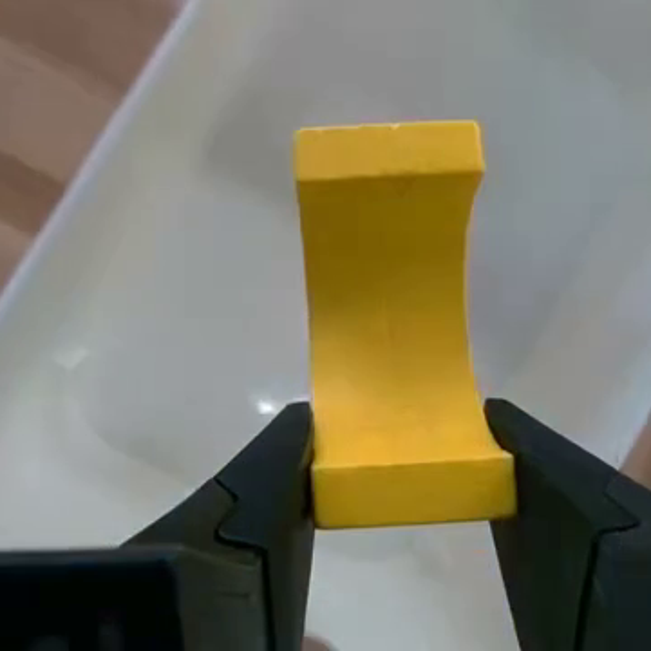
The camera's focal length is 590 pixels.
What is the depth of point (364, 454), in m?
0.084
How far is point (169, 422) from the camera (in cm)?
17.6
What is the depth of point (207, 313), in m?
0.176
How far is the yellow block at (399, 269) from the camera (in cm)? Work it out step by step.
Actual span ≈ 5.8 cm
Endpoints: (391, 125), (415, 520)
Apparent span = √((415 - 391)² + (520 - 125)²) = 396 px
Depth = focal length · actual span / apparent span = 590 · 5.8 / 396 = 8.6 cm
